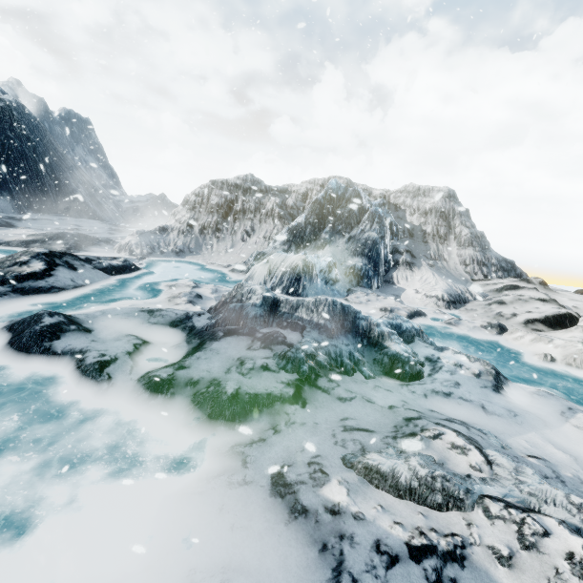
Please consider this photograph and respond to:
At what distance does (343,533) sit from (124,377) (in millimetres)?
3930

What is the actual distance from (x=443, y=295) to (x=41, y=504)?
41.2ft

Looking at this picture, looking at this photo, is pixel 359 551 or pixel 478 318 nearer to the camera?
pixel 359 551

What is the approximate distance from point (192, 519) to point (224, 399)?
150 centimetres

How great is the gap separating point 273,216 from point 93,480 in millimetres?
16945

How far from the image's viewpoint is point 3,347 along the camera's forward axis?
17.9 feet

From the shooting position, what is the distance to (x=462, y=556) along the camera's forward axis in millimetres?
2561

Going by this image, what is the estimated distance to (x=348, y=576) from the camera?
7.93 feet

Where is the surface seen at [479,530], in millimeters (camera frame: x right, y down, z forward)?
(1711, 2168, 2758)

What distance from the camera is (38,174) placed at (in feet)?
95.2

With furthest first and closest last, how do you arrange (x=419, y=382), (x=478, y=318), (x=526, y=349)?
(x=478, y=318), (x=526, y=349), (x=419, y=382)

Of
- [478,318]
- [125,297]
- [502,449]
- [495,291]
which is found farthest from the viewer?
[495,291]

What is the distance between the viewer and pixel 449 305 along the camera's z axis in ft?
39.0

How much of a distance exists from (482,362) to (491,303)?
6281 millimetres

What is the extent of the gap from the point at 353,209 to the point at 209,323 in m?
12.9

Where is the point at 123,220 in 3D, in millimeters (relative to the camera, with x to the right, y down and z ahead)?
(-19832, -8372, 36367)

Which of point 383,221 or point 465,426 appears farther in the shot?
point 383,221

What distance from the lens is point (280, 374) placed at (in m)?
4.91

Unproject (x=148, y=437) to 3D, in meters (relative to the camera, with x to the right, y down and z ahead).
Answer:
(-1.88, 1.92, 4.04)

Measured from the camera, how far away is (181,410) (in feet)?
14.3

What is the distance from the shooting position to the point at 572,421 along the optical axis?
16.6 ft

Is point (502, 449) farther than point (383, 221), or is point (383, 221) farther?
point (383, 221)

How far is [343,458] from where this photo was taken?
3.57m
